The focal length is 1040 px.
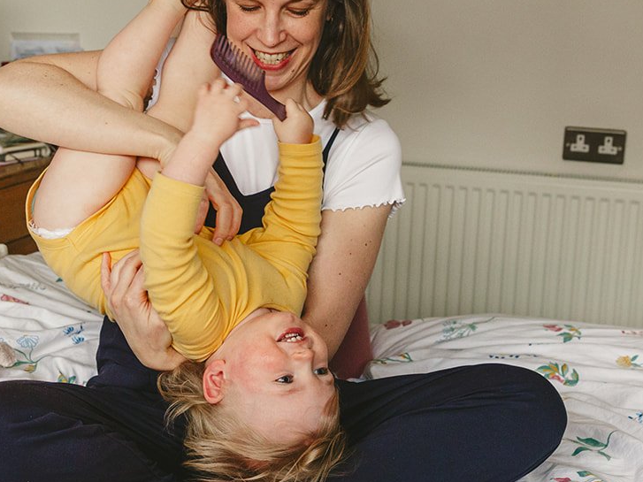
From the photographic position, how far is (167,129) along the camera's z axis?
4.47ft

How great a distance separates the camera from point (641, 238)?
2913 millimetres

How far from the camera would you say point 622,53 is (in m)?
2.91

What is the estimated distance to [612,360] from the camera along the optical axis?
173 centimetres

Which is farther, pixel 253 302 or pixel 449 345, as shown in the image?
pixel 449 345

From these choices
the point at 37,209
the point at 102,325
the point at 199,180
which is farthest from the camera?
the point at 102,325

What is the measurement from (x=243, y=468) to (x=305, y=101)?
542 millimetres

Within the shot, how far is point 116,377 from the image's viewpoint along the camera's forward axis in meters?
1.42

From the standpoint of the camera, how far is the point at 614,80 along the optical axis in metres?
2.93

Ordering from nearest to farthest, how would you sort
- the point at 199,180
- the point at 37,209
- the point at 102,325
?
the point at 199,180 → the point at 37,209 → the point at 102,325

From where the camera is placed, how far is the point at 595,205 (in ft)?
9.58

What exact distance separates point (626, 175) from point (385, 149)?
5.25 ft

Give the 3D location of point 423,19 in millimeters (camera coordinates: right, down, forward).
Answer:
(286, -631, 2991)

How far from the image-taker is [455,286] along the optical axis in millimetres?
3045

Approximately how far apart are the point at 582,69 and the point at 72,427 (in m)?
2.12

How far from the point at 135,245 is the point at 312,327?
0.27 m

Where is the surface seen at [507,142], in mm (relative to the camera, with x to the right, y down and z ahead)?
(518, -279, 3022)

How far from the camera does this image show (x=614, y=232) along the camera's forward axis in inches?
115

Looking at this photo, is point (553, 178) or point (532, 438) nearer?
point (532, 438)

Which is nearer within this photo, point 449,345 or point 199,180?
point 199,180

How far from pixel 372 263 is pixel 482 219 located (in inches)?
59.7

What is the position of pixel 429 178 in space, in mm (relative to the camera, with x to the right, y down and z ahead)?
(302, -180, 3020)

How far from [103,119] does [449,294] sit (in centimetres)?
184
